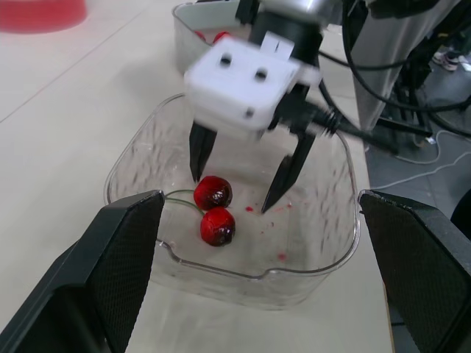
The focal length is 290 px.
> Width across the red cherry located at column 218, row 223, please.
1 inch
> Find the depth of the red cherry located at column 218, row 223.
9 inches
